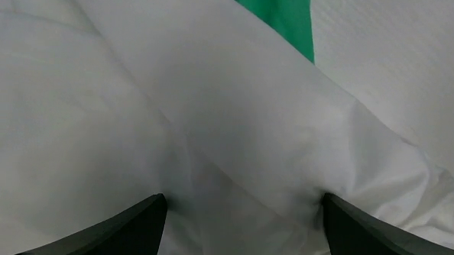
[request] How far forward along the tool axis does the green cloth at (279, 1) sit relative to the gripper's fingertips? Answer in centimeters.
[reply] ~5.1 cm
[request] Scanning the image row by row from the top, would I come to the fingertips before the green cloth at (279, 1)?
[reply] no
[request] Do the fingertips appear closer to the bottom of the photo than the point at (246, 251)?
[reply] no
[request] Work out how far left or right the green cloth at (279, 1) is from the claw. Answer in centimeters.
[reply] 1.5 cm to the right
